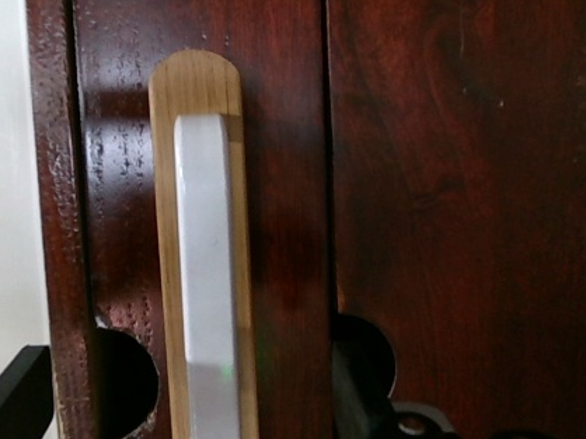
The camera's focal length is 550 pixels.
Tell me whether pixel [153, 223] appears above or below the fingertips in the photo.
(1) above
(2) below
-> 1
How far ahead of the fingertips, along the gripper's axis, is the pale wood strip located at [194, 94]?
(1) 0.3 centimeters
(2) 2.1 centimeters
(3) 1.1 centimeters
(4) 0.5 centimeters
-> 2
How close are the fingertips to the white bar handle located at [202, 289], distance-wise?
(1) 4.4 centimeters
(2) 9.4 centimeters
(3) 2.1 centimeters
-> 3
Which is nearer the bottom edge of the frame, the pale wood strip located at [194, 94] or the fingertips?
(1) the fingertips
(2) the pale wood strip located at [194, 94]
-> 1
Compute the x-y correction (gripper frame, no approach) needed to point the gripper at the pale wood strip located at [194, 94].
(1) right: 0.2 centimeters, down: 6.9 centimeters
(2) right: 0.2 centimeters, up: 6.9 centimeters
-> 2
